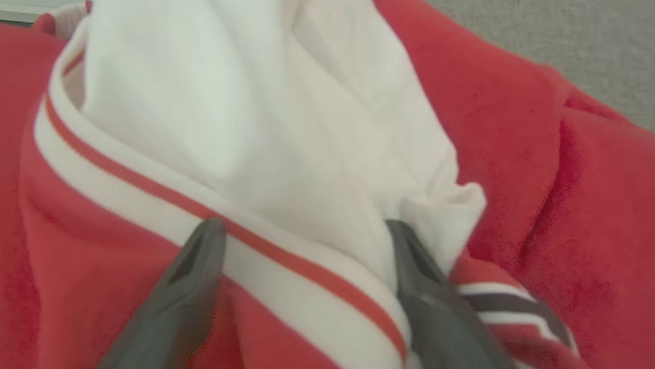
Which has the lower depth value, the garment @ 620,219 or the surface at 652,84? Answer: garment @ 620,219
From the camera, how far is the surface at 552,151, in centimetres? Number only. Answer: 10.9
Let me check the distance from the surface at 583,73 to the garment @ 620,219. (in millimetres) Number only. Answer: 102
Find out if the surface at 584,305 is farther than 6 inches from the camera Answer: Nope
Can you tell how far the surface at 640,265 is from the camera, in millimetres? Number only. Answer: 97
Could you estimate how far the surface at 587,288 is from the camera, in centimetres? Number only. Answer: 9.7
